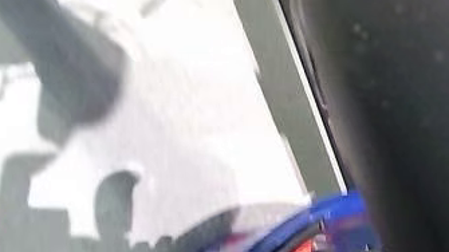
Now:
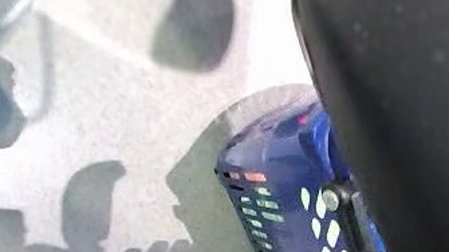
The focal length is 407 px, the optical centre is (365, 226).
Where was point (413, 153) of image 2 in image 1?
on the gripper
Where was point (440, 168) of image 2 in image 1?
on the gripper
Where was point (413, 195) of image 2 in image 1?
on the gripper
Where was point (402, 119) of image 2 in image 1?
on the gripper
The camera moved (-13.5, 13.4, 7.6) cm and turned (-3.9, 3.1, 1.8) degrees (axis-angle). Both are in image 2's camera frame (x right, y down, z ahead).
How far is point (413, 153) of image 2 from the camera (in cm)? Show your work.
Same point in image 1: it moves with the camera, so can't triangulate
Depth ~ 6.5 cm
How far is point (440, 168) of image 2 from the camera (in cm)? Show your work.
Same point in image 1: it moves with the camera, so can't triangulate
Depth ~ 6.2 cm
